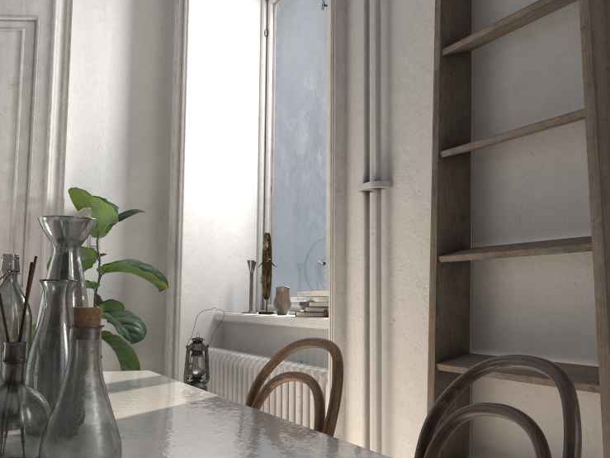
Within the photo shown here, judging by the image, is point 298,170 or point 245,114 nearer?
point 298,170

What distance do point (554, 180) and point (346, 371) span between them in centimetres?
103

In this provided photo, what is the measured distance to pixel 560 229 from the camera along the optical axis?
1.59 m

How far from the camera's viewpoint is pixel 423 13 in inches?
82.3

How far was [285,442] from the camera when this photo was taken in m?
1.17

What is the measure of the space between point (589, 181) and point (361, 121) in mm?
1076

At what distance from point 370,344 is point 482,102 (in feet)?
2.69

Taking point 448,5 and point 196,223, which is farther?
point 196,223

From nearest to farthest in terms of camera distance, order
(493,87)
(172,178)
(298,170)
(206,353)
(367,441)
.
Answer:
(493,87)
(367,441)
(206,353)
(298,170)
(172,178)

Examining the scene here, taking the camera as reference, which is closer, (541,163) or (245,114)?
(541,163)

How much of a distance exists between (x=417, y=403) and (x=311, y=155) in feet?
6.67

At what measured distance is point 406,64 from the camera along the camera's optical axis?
215 centimetres

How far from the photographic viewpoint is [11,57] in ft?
14.0

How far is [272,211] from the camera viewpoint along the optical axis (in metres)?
4.26

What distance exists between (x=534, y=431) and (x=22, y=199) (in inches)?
145

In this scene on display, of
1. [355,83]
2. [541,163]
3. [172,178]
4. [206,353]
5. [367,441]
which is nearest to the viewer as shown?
[541,163]

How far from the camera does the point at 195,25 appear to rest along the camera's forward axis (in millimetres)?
4269

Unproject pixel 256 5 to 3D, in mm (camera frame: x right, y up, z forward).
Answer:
(-298, 1366, 4458)

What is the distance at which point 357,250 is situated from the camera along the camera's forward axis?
2348 mm

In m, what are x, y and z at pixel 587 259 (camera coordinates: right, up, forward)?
(0.57, -0.06, 1.52)

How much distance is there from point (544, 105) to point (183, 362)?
2.89m

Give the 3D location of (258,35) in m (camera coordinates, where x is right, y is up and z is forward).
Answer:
(-0.28, 1.18, 4.45)

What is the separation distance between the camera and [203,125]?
167 inches
